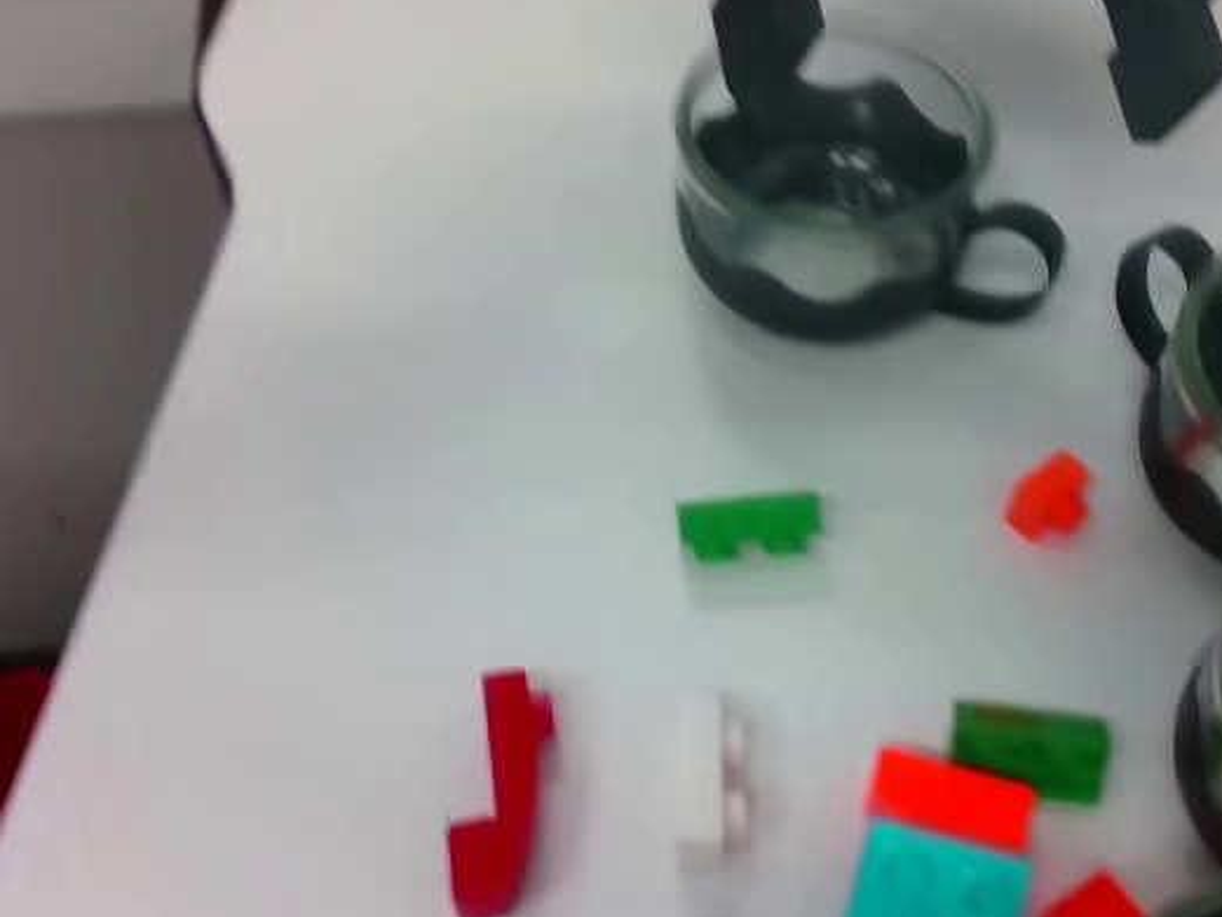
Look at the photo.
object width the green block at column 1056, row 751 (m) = 0.014
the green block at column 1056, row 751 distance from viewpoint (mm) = 284
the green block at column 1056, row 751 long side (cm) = 3.1
